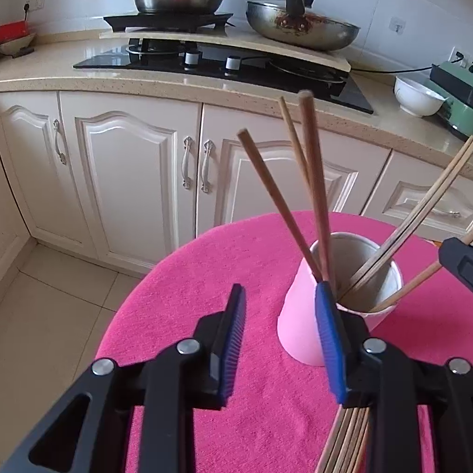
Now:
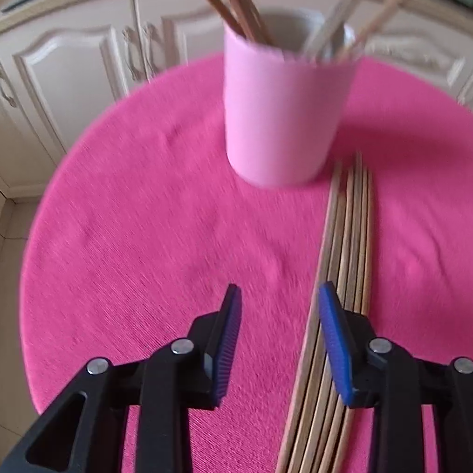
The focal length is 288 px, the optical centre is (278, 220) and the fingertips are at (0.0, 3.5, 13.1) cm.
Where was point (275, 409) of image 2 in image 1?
out of view
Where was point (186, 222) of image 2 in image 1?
[241, 383]
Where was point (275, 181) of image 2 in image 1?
[312, 362]
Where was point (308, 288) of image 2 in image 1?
[322, 439]
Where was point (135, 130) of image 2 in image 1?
[201, 284]
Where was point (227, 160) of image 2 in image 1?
[276, 334]
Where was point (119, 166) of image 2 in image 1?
[187, 318]
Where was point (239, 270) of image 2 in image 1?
[277, 424]
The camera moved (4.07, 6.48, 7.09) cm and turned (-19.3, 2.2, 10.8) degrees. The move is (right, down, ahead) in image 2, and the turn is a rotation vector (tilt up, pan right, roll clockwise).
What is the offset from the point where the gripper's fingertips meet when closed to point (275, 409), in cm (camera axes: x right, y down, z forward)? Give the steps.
In image 1: out of view, so can't triangulate
Depth by eye ~ 13.7 cm
Right of the camera ~ -0.1 cm
Down from the camera ~ 10.7 cm
Offset = (right, down, depth) - fingertips = (-0.1, 10.7, 13.7) - (0.0, 3.5, 13.1) = (-0.1, 7.2, 0.6) cm
Is that point where the fingertips would close? no
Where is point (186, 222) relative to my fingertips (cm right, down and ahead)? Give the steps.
In image 1: (241, 383)
Lens distortion: large, but it mostly cancels out here
With the camera's turn undone = (241, 383) rotated by (19.3, -2.2, -10.8) degrees = (254, 277)
Disparity in x = 254 - 186 = 68 px
Pixels from centre = 254 - 278 = -24 px
Depth = (focal length * move right - pixels from centre * move ahead) / disparity = (288 * 4.07 - (-24) * 7.09) / 68 = (1172.16 - (-170.16)) / 68 = 1342.32 / 68 = 19.7 cm
Right of the camera ~ -6.5 cm
Down from the camera ~ 0.2 cm
Offset = (right, down, depth) - fingertips = (-6.5, 0.2, 19.7) - (0.0, 3.5, 13.1) = (-6.5, -3.3, 6.6) cm
Is that point where the fingertips would close? no
